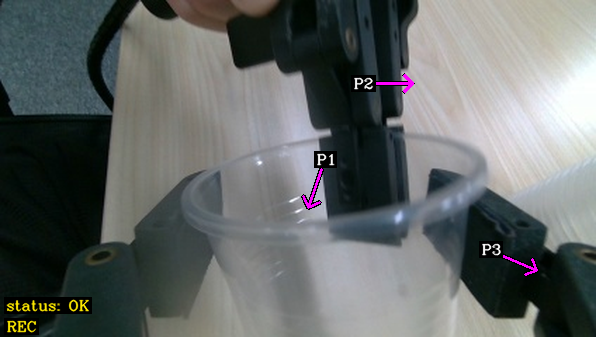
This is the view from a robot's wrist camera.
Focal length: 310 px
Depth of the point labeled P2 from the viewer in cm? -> 25.3
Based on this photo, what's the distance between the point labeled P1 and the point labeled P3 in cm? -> 11.1
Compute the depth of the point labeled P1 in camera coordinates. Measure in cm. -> 16.7
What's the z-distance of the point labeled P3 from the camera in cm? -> 6.5
